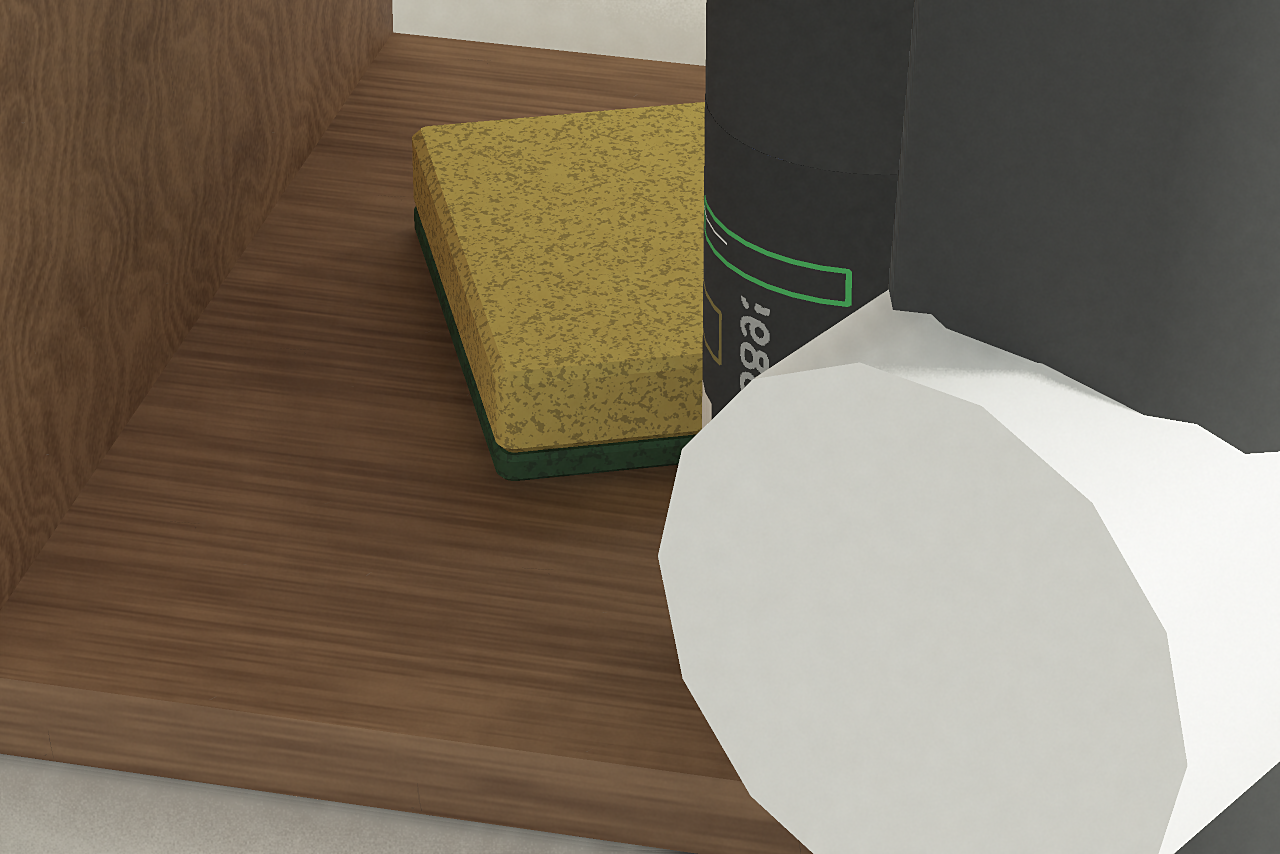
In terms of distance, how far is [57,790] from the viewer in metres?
0.851

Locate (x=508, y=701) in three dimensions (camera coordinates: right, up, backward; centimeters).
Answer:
(-2.4, -5.0, -84.4)

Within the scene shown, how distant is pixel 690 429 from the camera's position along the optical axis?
0.913m

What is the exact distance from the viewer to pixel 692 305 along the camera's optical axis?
924 mm

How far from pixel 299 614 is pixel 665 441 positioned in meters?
0.089

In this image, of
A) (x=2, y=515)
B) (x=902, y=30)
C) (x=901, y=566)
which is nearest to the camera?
(x=901, y=566)

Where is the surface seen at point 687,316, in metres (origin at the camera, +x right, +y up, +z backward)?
(0.009, 0.022, -0.920)

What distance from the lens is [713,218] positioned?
0.803 metres

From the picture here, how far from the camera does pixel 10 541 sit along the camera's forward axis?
2.860ft

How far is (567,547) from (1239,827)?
23.4 cm

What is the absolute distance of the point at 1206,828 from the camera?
0.679 metres

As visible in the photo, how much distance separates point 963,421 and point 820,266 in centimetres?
15.8

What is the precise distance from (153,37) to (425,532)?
0.378ft

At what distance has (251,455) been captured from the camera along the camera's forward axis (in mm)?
921

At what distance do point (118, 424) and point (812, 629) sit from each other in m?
0.293

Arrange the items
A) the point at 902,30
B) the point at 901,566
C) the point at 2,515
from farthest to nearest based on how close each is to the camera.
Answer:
1. the point at 2,515
2. the point at 902,30
3. the point at 901,566

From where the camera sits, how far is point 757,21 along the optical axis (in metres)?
0.772

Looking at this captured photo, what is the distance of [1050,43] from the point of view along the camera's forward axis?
61.4 cm

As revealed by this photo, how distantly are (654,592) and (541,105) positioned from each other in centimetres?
21.1

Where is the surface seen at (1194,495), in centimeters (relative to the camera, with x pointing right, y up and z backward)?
(7.7, -0.9, -63.6)

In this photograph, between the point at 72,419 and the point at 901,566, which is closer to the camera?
the point at 901,566

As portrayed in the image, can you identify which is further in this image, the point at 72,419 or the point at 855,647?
the point at 72,419

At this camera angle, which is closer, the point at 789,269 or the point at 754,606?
the point at 754,606
